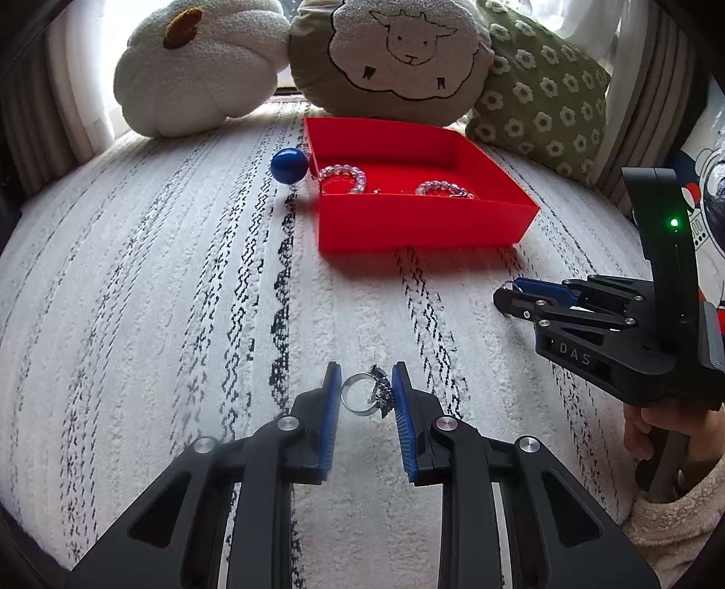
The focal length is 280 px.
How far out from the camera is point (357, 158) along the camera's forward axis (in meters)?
0.306

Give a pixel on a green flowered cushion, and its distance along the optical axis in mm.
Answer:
(544, 100), 352 mm

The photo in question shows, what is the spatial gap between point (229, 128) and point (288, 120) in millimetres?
103

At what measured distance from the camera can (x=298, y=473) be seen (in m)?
0.064

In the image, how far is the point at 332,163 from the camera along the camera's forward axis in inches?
11.50

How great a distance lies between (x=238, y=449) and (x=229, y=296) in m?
0.124

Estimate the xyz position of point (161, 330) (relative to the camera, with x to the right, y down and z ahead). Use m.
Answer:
(-0.132, 0.019, 0.149)

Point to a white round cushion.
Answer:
[195, 68]

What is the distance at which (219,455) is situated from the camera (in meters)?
0.065

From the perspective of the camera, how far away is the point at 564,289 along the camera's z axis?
0.532 feet

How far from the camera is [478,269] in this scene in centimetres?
22.0

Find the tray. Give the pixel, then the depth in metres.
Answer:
[422,227], 0.202 metres

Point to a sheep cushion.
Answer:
(399, 55)

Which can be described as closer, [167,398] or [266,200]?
[167,398]

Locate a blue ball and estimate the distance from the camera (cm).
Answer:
(289, 164), 21.0 cm

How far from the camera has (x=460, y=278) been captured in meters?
0.210

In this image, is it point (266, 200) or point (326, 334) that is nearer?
point (326, 334)

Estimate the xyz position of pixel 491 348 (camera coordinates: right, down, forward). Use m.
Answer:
(0.090, 0.032, 0.175)

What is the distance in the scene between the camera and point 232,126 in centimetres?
36.5

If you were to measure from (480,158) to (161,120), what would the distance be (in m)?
0.473

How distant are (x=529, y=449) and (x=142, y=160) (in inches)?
20.56

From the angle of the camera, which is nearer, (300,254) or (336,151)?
(300,254)
